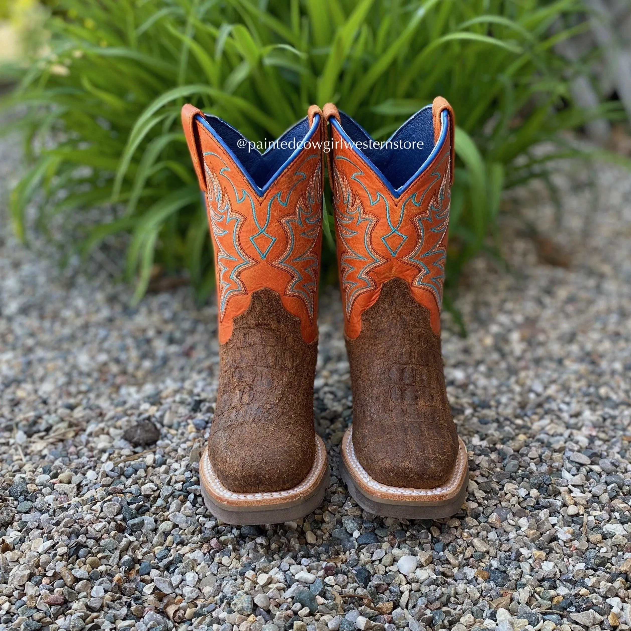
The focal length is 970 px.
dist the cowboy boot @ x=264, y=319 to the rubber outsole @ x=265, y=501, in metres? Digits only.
0.128
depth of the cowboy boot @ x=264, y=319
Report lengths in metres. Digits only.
0.681
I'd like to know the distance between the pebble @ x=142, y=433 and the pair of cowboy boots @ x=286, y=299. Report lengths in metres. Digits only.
0.169
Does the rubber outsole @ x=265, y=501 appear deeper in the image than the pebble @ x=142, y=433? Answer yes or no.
No.
